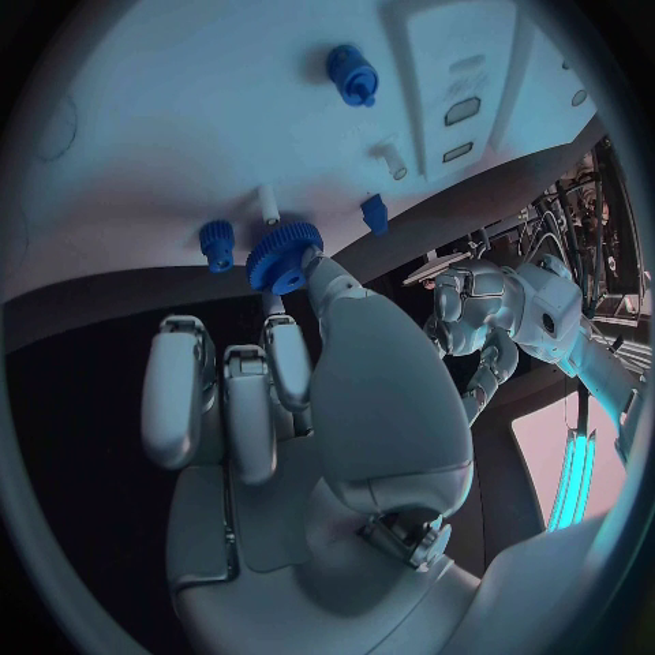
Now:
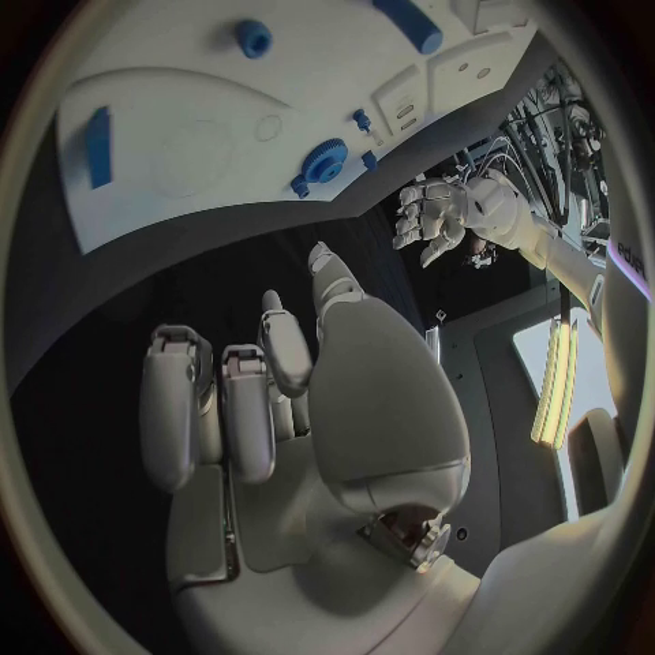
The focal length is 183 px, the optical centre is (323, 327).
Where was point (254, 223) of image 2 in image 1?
[174, 291]
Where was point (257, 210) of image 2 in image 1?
[163, 277]
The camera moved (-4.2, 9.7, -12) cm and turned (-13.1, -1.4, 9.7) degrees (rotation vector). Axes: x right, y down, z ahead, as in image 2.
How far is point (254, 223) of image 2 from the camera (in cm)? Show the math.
In image 1: (174, 291)
Lens distortion: too large to triangulate
Depth by eye ≈ 26.2 cm
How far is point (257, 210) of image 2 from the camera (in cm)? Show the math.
In image 1: (163, 277)
Lens distortion: too large to triangulate
Depth by eye ≈ 23.1 cm
